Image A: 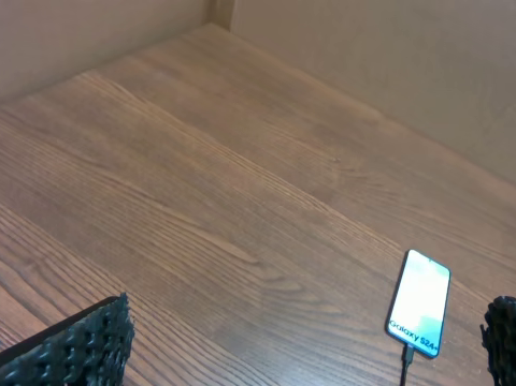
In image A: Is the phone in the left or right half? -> Right.
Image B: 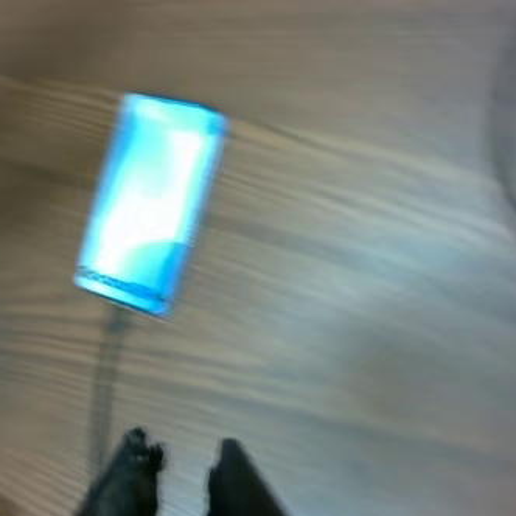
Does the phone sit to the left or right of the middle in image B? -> Left.
